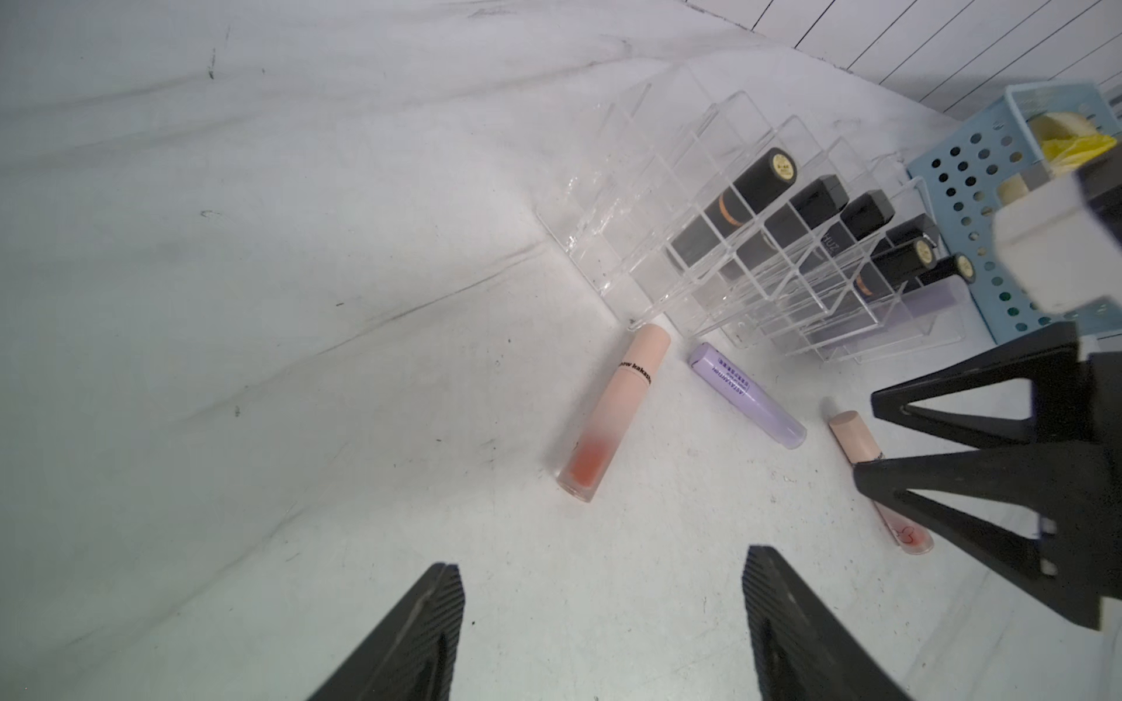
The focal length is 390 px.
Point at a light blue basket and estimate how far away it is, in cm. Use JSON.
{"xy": [991, 149], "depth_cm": 33.4}
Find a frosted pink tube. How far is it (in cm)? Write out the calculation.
Pixel: (629, 385)
Edges: (571, 493), (659, 327)
Apparent size = √((659 - 571)² + (493 - 327)²) = 188 px
True size ≈ 9.3 cm
Distance = focal length × true size / apparent size = 390 × 9.3 / 188 = 19.3 cm
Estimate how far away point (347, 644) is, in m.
0.141
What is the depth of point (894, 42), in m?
0.393
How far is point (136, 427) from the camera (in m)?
0.133
